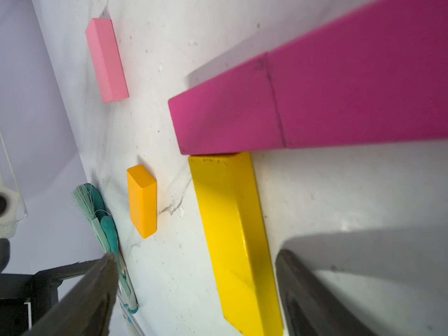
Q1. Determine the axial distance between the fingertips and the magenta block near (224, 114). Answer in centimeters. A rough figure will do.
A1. 2

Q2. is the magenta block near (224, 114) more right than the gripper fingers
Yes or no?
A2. Yes.

